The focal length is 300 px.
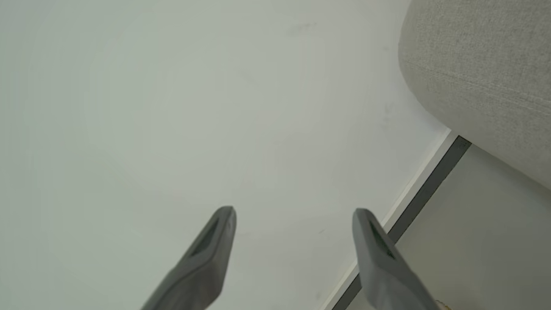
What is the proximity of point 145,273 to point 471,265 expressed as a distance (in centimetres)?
70.5

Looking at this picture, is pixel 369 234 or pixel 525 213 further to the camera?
pixel 525 213

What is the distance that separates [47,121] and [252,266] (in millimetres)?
499

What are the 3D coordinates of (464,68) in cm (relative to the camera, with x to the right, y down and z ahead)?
(16.8, -7.8, 26.3)

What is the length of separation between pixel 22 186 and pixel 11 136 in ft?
0.332

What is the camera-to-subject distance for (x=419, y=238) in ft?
2.116

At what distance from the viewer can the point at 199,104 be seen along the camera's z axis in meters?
0.553

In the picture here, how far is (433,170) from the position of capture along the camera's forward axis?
2.053 ft

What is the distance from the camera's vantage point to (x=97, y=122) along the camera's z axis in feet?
1.810

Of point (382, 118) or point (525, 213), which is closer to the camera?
point (525, 213)

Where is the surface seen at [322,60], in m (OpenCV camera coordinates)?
(0.082, -0.164, 0.540)

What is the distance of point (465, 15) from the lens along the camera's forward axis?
0.262 meters

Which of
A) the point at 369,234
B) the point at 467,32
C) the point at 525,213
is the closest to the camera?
the point at 369,234

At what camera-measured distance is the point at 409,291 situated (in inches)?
2.65

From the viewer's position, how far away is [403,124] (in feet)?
1.949

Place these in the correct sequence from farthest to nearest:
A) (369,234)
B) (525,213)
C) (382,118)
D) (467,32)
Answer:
(382,118) > (525,213) > (467,32) > (369,234)

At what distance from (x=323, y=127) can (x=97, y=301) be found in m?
0.691

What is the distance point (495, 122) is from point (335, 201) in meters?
0.435

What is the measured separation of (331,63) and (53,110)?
48.4cm

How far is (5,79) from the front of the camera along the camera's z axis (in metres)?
0.510

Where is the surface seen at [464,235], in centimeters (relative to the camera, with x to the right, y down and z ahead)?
(37.0, 15.6, 54.1)

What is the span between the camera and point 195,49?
51.9 cm

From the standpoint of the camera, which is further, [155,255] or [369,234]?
[155,255]
